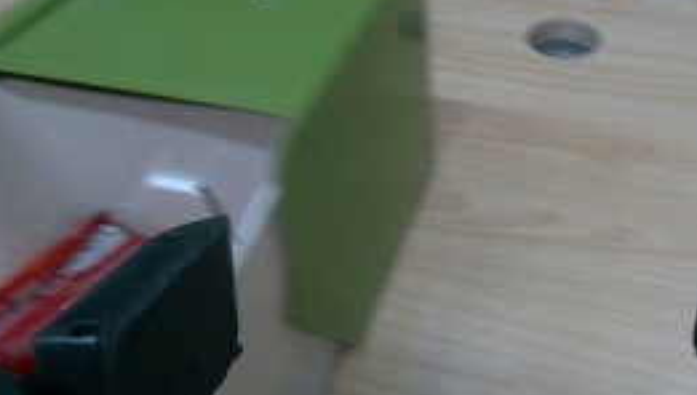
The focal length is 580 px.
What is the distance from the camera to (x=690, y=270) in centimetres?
25.2

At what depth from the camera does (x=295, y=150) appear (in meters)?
0.164

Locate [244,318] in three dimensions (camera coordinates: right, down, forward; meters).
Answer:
(-0.027, 0.032, 0.157)

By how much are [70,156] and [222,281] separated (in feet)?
0.582

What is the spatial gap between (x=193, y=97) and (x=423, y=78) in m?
0.123

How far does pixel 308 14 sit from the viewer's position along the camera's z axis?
0.680ft

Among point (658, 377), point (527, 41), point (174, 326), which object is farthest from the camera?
point (527, 41)

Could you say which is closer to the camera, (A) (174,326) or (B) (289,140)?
(A) (174,326)

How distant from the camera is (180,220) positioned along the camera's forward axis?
0.784 ft

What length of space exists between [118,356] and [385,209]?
0.634 ft

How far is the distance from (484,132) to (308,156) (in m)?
0.192

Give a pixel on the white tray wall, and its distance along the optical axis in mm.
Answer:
(6, 185), 234 mm

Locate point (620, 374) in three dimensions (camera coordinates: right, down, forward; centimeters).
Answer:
(11.2, 7.3, 22.5)

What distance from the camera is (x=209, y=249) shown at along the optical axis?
0.265 feet

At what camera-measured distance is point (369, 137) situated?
0.217m

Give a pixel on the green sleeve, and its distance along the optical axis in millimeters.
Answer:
(247, 25), 207 millimeters

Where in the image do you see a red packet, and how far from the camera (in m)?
(14, 297), 0.229 m

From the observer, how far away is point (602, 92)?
34.8cm

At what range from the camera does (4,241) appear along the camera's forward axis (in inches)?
9.28

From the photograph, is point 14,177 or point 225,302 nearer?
point 225,302
